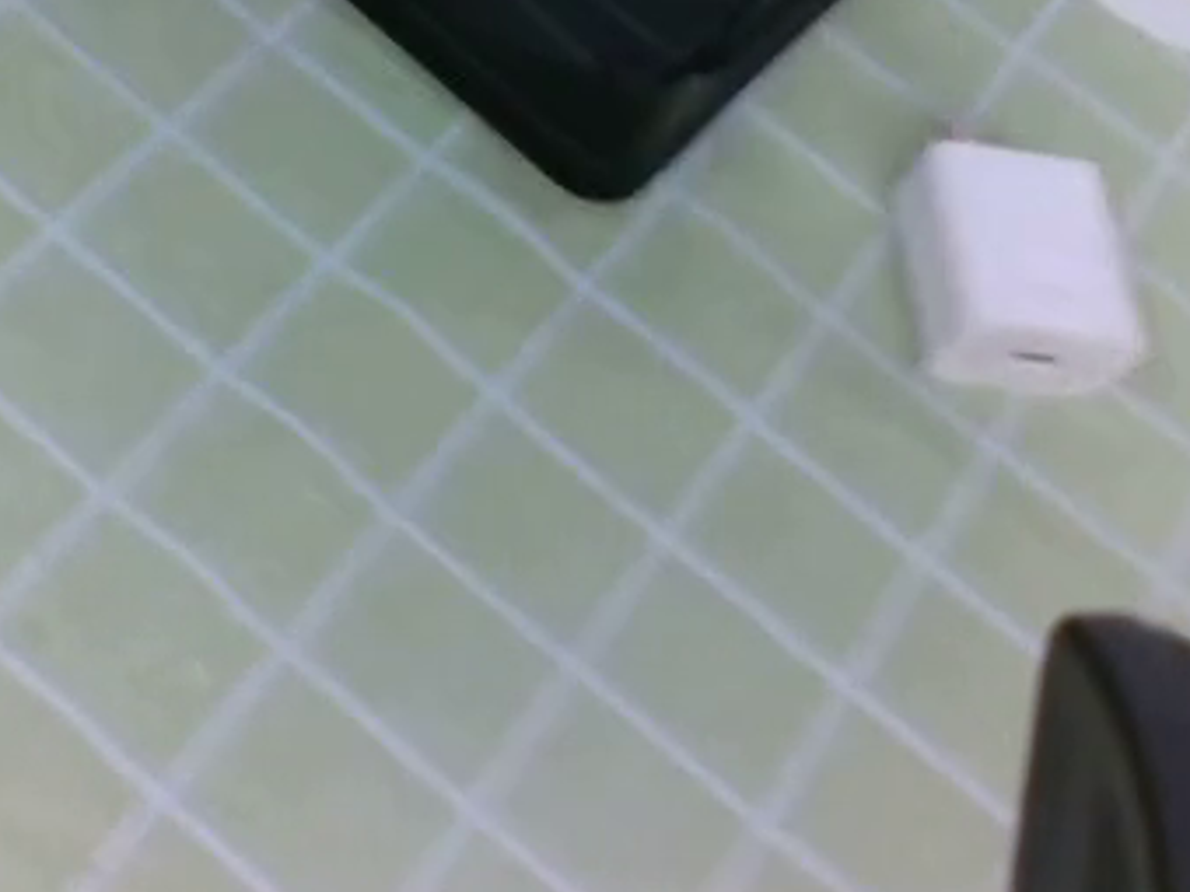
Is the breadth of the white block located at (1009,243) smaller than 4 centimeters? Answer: no
